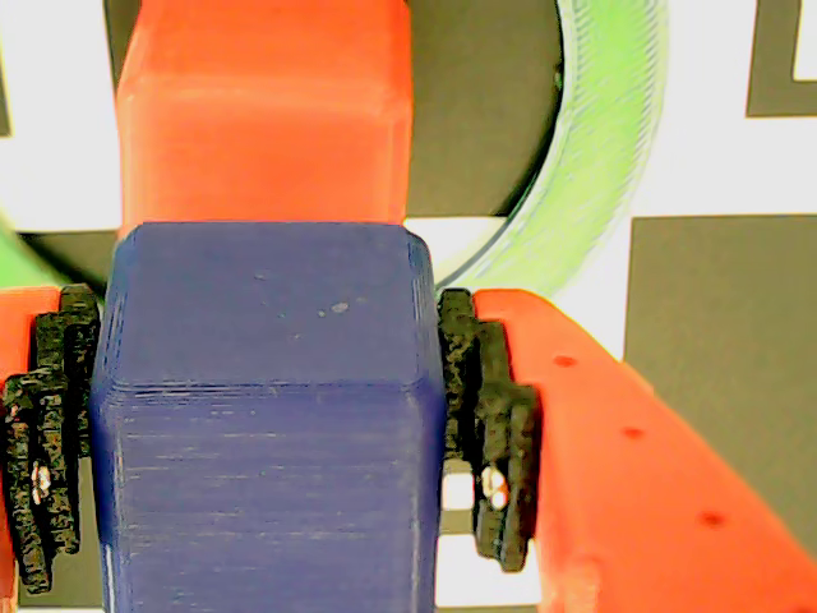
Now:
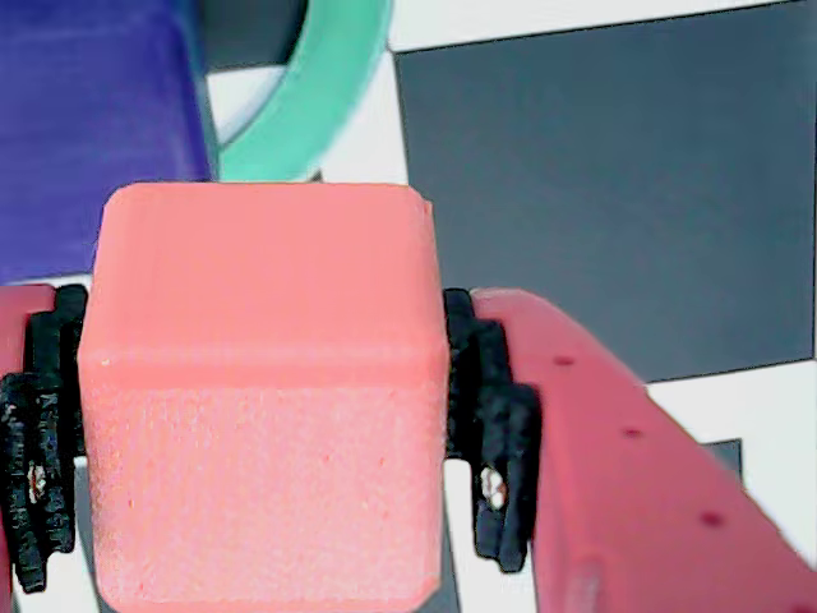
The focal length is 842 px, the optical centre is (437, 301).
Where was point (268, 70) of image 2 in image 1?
[483, 215]
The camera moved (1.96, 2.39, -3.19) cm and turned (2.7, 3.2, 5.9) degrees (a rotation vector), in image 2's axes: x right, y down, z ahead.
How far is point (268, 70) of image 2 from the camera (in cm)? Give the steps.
Match in image 1: (483, 215)
Lens distortion: small
Without the rotation = (483, 215) rotated by (-2.7, -3.2, -5.9) degrees = (429, 253)
Disparity in y = 253 - 70 = 183 px
Pixels from centre = 253 - 301 = -48 px
Depth = (focal length * move down - pixels from centre * move ahead) / disparity = (842 * 2.39 - (-48) * (-3.19)) / 183 = (2012.38 - 153.12) / 183 = 1859.26 / 183 = 10.2 cm
